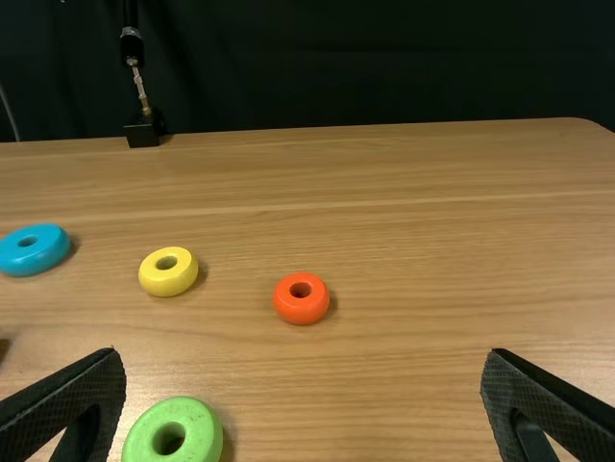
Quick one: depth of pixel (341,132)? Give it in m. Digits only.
0.583
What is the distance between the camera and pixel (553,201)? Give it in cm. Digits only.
40.6
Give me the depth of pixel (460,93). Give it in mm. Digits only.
635
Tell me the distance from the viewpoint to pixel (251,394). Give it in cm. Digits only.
24.1
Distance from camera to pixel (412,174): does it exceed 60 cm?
No
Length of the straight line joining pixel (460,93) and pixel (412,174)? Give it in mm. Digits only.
271
